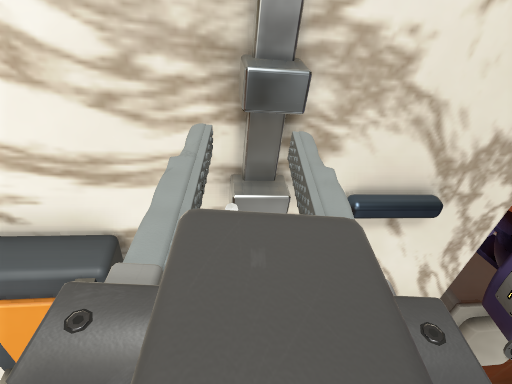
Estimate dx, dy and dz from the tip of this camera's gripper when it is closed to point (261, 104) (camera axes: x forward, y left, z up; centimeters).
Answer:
(3.5, -0.6, 3.1)

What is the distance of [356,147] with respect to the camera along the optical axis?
272 millimetres

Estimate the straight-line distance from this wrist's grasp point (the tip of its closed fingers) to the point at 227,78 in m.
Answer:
0.081

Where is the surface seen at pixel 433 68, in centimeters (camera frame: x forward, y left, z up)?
(23.6, -13.7, 9.6)

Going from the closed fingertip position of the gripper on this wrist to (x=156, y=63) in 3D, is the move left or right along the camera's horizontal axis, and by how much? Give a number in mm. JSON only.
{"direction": "left", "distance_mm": 66}

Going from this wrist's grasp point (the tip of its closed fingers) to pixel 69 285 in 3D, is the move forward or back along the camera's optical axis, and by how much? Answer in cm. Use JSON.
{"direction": "back", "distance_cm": 10.5}

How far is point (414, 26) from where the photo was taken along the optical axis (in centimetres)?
21.6

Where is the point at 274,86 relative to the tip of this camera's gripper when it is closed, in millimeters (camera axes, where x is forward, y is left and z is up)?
(29, -14, 40)

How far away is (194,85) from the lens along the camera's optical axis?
0.730ft

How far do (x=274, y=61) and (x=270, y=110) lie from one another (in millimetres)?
32

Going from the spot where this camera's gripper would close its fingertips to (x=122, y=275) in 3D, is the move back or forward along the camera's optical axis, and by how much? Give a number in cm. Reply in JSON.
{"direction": "back", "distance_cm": 9.3}

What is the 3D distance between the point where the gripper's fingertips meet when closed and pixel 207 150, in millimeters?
32

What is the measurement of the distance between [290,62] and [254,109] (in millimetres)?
40

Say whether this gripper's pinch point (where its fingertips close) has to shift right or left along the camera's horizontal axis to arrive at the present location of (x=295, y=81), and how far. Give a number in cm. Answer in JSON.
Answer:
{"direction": "right", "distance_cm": 2.8}

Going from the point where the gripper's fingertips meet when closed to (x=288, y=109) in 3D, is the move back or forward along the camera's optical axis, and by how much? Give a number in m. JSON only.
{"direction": "forward", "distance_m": 0.040}

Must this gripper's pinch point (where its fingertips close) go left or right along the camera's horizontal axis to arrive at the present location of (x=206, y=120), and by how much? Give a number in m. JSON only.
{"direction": "left", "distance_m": 0.036}

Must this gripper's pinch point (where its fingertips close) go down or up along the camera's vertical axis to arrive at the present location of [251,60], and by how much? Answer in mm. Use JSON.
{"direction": "up", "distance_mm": 59}

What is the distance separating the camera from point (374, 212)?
0.293 m

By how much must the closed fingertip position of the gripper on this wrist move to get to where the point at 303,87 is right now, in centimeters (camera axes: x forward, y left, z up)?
(3.2, -3.3, 4.1)

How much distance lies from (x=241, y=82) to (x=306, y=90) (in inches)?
1.73
